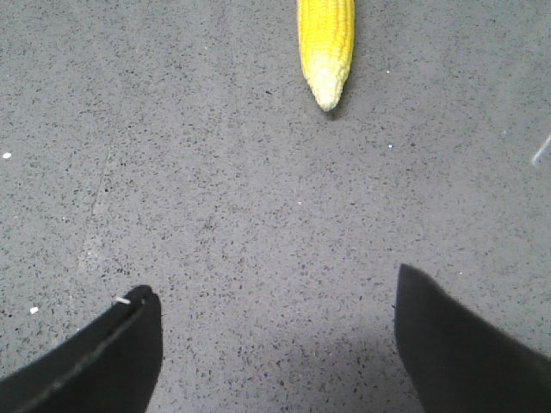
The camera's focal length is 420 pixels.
In this photo, does point <126, 64> lie less than 22 centimeters from the point the shot was taken from? Answer: No
In this photo, does point <27, 120> lie less than 50 centimeters from the point the shot was taken from? Answer: Yes
In this photo, does point <241, 126> lie less than 22 centimeters from the point the shot was taken from? Answer: No
In this photo, does point <415, 57> lie less than 30 centimeters from the point the shot was taken from? Answer: No
In this photo, does point <166, 384> lie less than 50 centimeters from the point the shot was taken from? Answer: Yes
In this photo, does point <340, 15> lie less than 16 centimeters from the point the shot was taken from? Answer: No
Please report the distance between the lens and point <492, 219>. Use cm. Answer: 29.5
